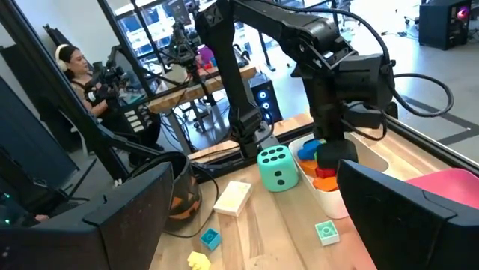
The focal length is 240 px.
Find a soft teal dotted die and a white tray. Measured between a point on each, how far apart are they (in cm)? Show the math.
Soft teal dotted die: pixel (278, 171), depth ≈ 55.0 cm
White tray: pixel (330, 199), depth ≈ 44.2 cm
Difference in the image plane ≈ 8.4 cm
Depth difference = 55.0 - 44.2 = 10.8 cm
Total distance = sqrt(difference in the image plane^2 + depth difference^2) = sqrt(8.4^2 + 10.8^2) = 13.7 cm
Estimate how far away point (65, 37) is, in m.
3.614
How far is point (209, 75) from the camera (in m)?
1.721
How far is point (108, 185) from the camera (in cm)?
270.2
